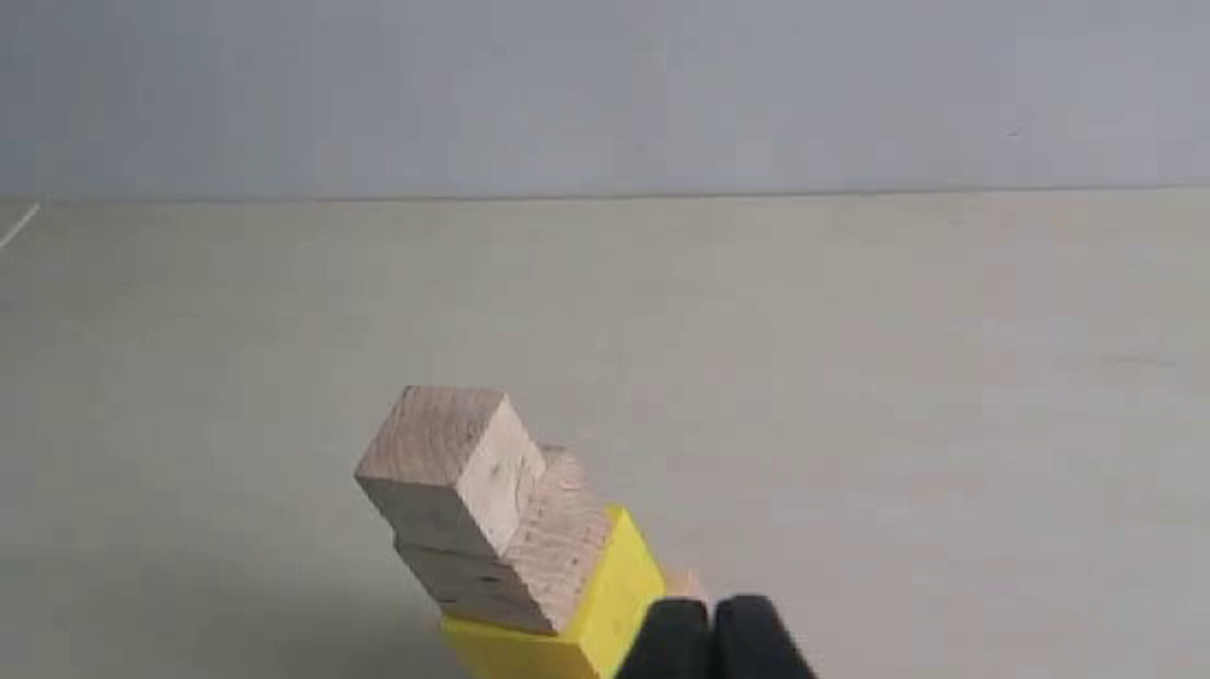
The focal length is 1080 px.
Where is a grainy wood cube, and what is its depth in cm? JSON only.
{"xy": [450, 469], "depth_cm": 33.0}
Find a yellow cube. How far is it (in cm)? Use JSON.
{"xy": [562, 671], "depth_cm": 40.3}
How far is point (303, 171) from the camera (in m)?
0.859
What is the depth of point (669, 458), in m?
0.612
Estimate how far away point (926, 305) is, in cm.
64.4
